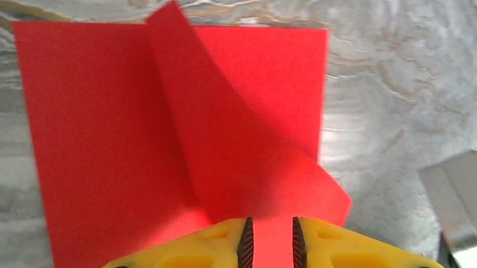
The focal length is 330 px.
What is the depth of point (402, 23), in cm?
16.0
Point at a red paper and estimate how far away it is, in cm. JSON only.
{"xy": [120, 100], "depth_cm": 8.1}
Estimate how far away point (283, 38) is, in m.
0.111
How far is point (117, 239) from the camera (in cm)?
8.8
